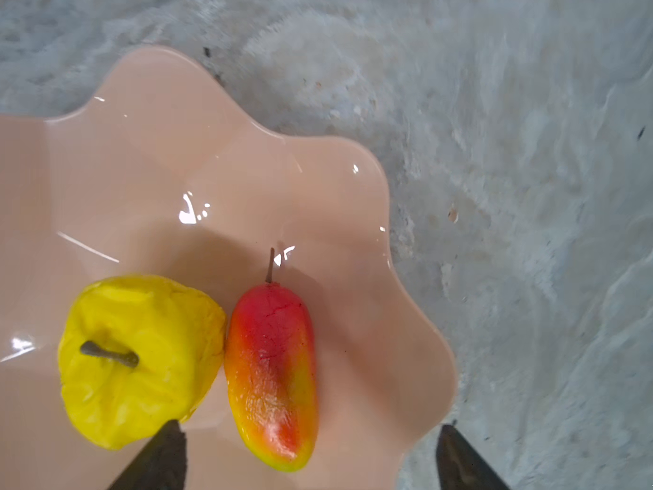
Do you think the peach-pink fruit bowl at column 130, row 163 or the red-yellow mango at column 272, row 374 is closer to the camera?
Pretty sure it's the red-yellow mango.
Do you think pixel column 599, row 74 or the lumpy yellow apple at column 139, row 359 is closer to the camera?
Pretty sure it's the lumpy yellow apple at column 139, row 359.
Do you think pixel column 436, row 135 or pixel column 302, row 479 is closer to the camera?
Pretty sure it's pixel column 302, row 479.
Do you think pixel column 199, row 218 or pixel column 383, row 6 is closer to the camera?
Pretty sure it's pixel column 199, row 218.
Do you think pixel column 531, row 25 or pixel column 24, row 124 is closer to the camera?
Pretty sure it's pixel column 24, row 124.
